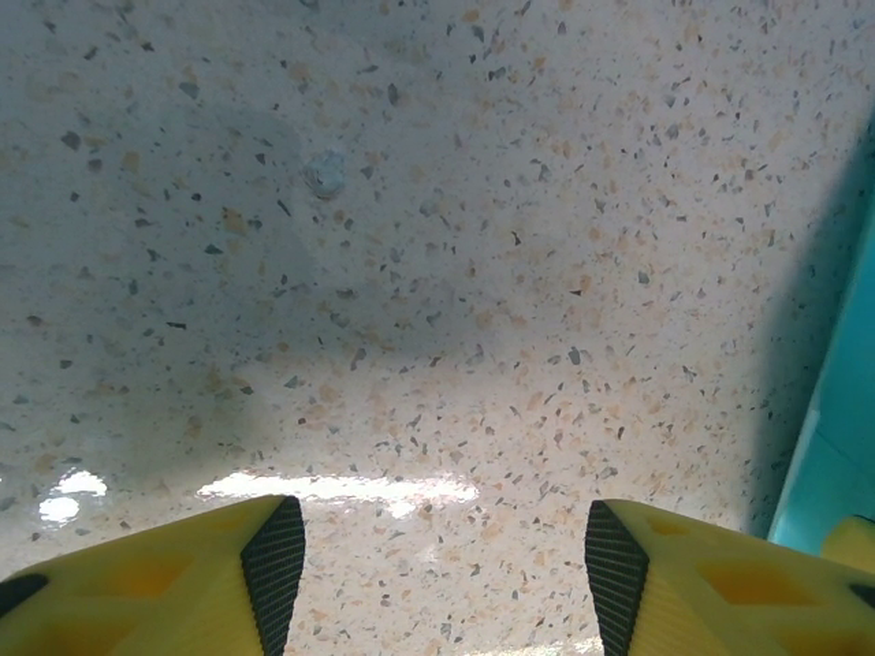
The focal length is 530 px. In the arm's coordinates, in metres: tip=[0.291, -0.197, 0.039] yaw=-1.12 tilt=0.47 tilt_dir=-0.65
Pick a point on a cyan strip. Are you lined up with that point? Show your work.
Cyan strip: at (836, 438)
Where the gripper would land: (391, 449)
Error right in the picture ~ 0.120 m
Error up in the picture ~ -0.011 m, ignoring height (the point only appears above the landing spot because of the viewpoint)
Picture right, in the arm's axes = (cos(yaw), sin(yaw)) = (cos(-1.12), sin(-1.12)) = (0.436, -0.900)
Picture up, in the arm's axes = (-sin(yaw), cos(yaw)) = (0.900, 0.436)
Move = error right * picture right + error up * picture up = 0.120 * (0.436, -0.900) + (-0.011) * (0.900, 0.436) = (0.042, -0.113) m
Target = tip + move = (0.291, -0.197) + (0.042, -0.113) = (0.333, -0.310) m
Length of the move = sqrt(0.042**2 + (-0.113)**2) = 0.121 m
Lined up (within 0.02 m)? 0.121 >= 0.02, so no
